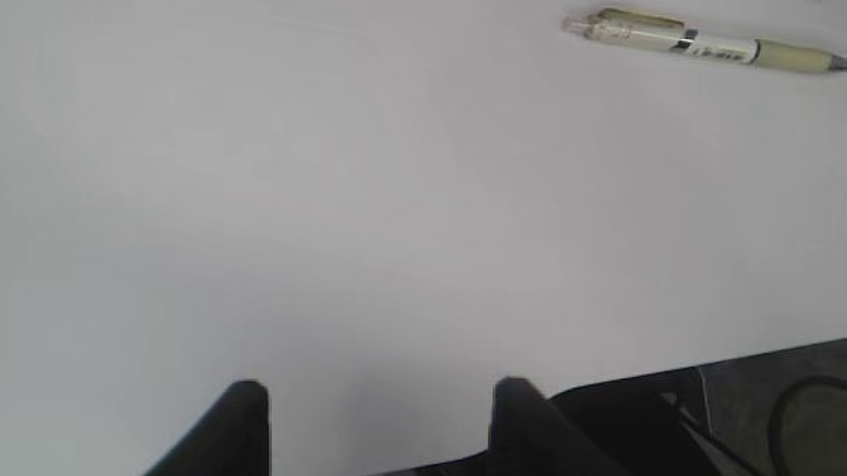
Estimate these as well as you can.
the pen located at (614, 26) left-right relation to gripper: Right.
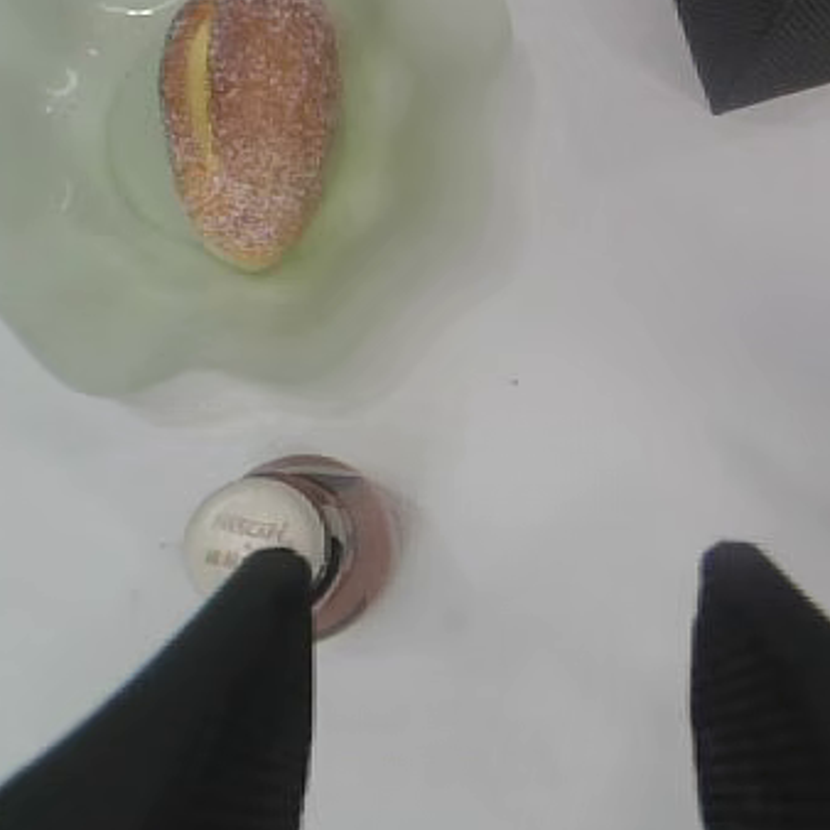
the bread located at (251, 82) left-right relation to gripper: Left.
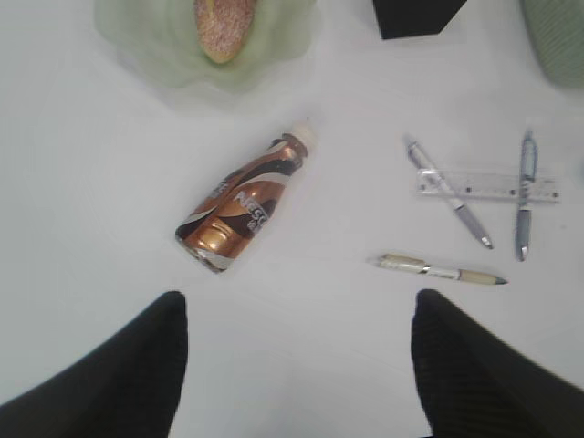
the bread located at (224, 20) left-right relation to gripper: Left.
